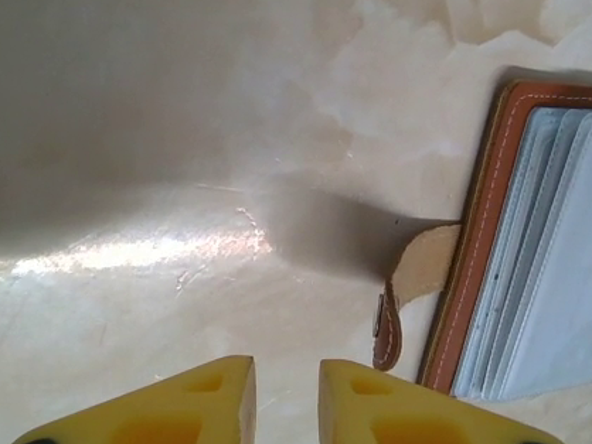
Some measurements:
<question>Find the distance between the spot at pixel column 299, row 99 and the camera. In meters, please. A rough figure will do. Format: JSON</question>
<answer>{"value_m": 0.12}</answer>
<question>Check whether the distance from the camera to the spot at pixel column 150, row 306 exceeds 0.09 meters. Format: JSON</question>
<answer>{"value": true}</answer>
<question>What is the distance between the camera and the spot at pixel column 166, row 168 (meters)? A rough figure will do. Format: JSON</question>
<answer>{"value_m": 0.11}</answer>
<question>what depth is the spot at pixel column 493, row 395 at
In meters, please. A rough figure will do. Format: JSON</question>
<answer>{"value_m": 0.18}</answer>
